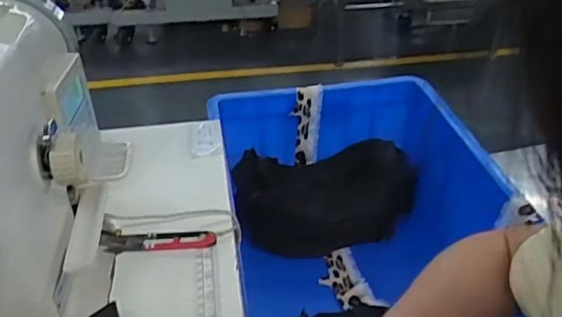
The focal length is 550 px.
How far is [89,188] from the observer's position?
50.6 cm

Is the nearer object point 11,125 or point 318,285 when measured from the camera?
point 11,125

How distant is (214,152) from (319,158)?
0.385 meters

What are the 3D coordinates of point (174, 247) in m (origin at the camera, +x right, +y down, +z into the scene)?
(-0.102, 0.085, 0.520)

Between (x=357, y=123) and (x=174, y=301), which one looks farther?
(x=357, y=123)

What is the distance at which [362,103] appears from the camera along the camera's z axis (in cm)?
96.7

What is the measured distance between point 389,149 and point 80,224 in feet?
1.817

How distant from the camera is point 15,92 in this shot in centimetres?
40.3

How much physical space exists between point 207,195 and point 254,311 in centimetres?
17.9

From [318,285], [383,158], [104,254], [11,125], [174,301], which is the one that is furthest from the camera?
[383,158]

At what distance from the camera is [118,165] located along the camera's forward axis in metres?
0.649

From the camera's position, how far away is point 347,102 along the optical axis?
0.957m

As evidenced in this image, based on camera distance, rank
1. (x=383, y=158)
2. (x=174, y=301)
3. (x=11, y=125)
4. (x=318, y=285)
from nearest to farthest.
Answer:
(x=11, y=125) < (x=174, y=301) < (x=318, y=285) < (x=383, y=158)

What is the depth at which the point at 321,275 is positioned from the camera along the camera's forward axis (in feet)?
2.742

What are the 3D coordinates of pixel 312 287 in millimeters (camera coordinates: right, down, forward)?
(46, 191, 810)

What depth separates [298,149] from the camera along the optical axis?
3.184 feet

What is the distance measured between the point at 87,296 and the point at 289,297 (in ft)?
1.187

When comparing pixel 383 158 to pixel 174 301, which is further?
pixel 383 158

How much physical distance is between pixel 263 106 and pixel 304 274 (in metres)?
0.281

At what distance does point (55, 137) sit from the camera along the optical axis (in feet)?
1.343

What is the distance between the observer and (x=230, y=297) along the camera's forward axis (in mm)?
480

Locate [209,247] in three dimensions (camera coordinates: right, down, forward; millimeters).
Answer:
(-68, 85, 522)

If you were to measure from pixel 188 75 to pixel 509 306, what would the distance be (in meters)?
2.451
